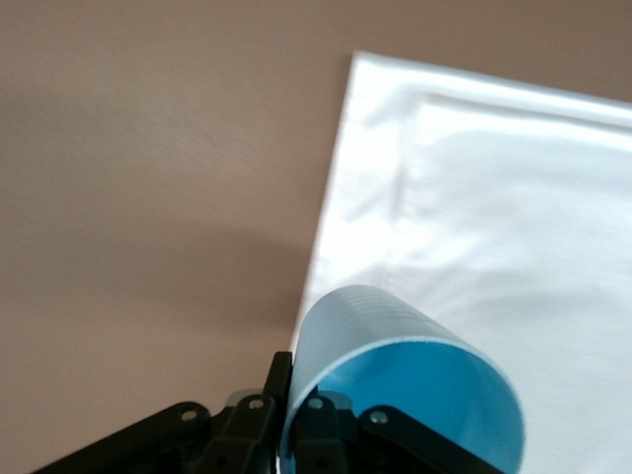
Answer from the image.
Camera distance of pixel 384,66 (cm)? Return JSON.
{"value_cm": 22.7}
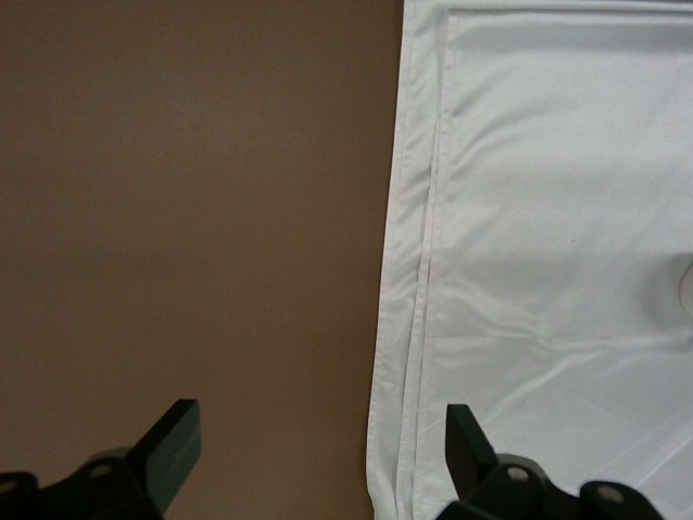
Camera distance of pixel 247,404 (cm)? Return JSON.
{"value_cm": 54.1}
